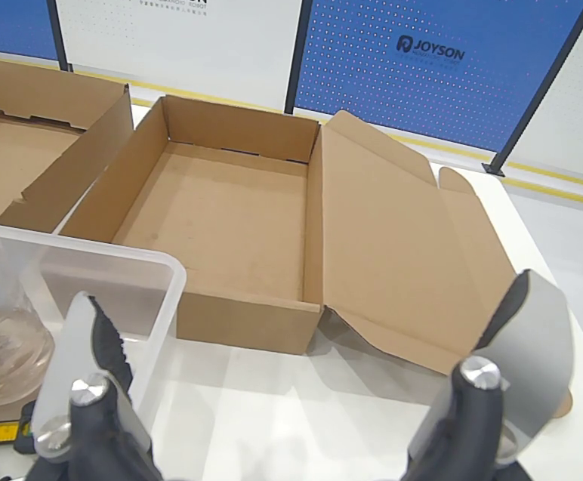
Not the pixel distance, the real one: how far is point (24,411) from point (448,333)? -> 33.9 centimetres
Tell me the distance between the camera and point (100,364). -> 8.5 centimetres
Do you think point (469,124) or point (448,333) is closer to the camera? -> point (448,333)
Is point (532,7) out past 100 centimetres from the camera? -> yes
Give the depth of point (399,78) relative to the camera. -> 228.6 centimetres
Depth check: which is nearer the camera, point (24,411) or point (100,329)? -> point (100,329)
